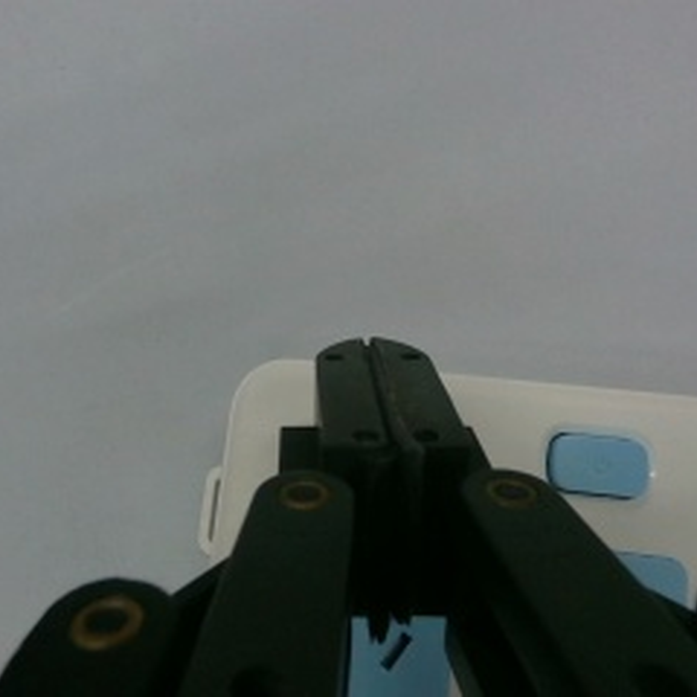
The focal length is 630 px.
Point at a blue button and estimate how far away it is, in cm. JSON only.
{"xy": [596, 463], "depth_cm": 12.0}
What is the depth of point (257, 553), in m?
0.06
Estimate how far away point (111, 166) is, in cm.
18.0
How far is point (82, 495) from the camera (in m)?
0.16
